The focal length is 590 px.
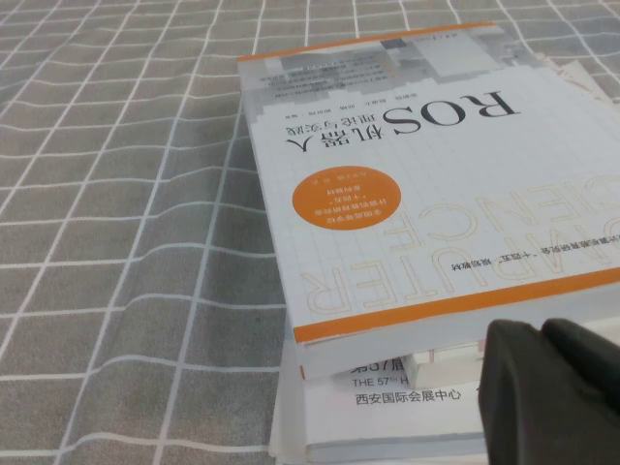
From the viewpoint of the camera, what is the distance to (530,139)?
299mm

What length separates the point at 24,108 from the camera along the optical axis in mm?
485

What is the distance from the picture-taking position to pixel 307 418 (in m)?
0.22

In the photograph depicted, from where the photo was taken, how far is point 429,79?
364mm

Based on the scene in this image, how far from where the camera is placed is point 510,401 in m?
0.10

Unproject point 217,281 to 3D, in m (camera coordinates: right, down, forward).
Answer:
(-0.049, 0.023, 0.308)

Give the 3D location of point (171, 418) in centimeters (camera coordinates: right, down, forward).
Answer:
(-5.8, 7.5, 24.6)

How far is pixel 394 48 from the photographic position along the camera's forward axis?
0.41 meters

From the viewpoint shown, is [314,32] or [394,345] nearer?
[394,345]

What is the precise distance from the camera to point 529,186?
26.9cm

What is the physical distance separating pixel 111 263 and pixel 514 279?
0.22m

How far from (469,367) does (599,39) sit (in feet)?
1.46

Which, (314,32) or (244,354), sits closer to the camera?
(244,354)

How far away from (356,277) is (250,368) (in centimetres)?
7.1

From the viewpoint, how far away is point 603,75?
490 millimetres

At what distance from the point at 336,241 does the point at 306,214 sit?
2.5 cm

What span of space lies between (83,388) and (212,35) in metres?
0.41

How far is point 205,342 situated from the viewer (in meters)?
0.28

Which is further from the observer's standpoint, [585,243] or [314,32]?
[314,32]

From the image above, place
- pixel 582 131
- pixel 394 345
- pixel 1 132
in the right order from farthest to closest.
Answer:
pixel 1 132, pixel 582 131, pixel 394 345

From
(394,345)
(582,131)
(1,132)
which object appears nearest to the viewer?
(394,345)

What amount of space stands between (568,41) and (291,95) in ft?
1.06

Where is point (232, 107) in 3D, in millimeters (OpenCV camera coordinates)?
(-61, -102, 459)
